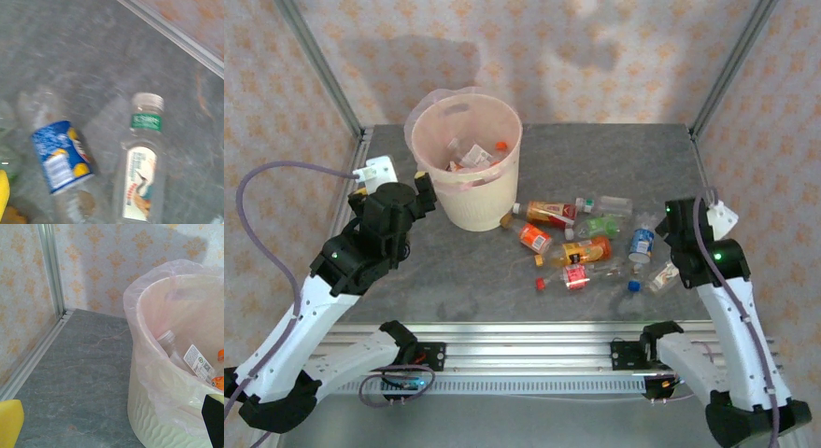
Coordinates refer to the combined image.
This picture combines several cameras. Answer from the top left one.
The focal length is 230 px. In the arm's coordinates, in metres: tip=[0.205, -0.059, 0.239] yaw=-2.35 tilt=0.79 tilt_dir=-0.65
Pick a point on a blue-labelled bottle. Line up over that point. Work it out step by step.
Blue-labelled bottle: at (60, 159)
Spot straight below the gripper: (139, 176)
Offset right in the image ≈ -0.093 m
Offset up in the image ≈ 0.019 m
Image right, in the arm's axes = (cos(yaw), sin(yaw)) = (cos(-2.35), sin(-2.35)) = (-0.703, -0.711)
Image up, in the arm's axes = (-sin(yaw), cos(yaw)) = (0.711, -0.703)
Move = offset right × image right + offset up × image up = -0.093 × (-0.703, -0.711) + 0.019 × (0.711, -0.703) = (0.079, 0.053) m
Goal = tip + move = (0.205, -0.059) + (0.079, 0.053) = (0.284, -0.006) m
Distance to move = √(0.079² + 0.053²) = 0.095 m
Lined up before the move (within 0.02 m)? 0.095 ≥ 0.02, so no
